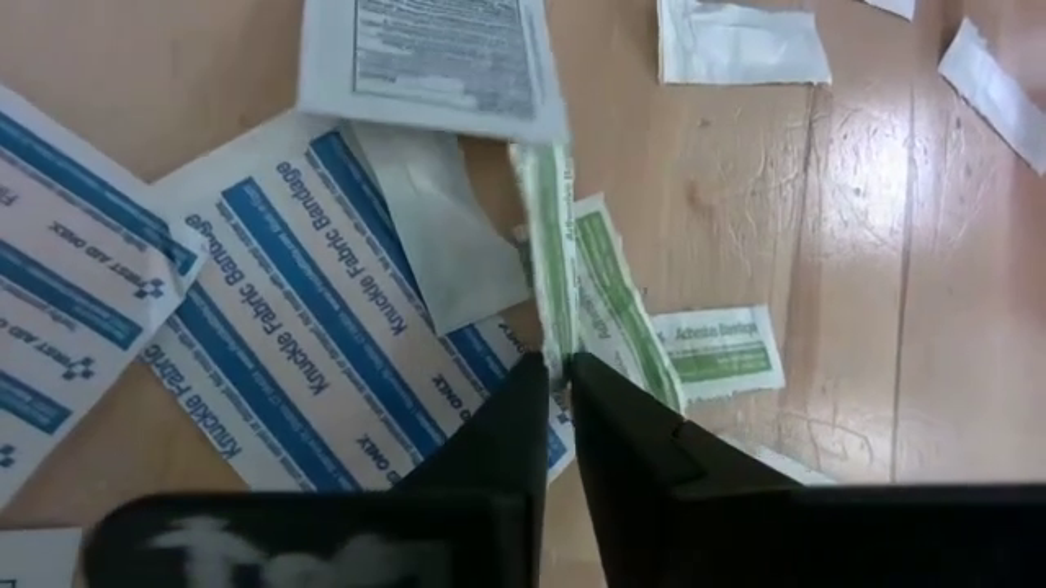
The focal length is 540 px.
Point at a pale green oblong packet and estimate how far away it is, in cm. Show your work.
Location: (543, 164)
Edges: (539, 146), (573, 351)
Size in pixels = sqrt((573 - 539)**2 + (351 - 146)**2) = 208 px
Actual size ~ 4.3 cm
Distance = focal length * actual size / size in pixels = 540 * 4.3 / 208 = 11.2 cm
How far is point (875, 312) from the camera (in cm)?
15.2
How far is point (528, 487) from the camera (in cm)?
6.0
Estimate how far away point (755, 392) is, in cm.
13.3
